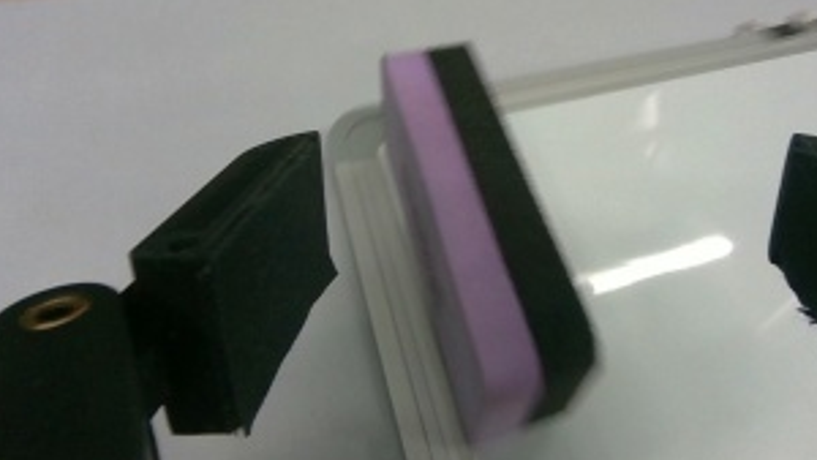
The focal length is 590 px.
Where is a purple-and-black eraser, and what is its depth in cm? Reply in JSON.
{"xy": [486, 257], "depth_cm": 14.0}
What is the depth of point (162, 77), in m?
0.245
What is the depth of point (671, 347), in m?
0.182
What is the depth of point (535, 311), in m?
0.133
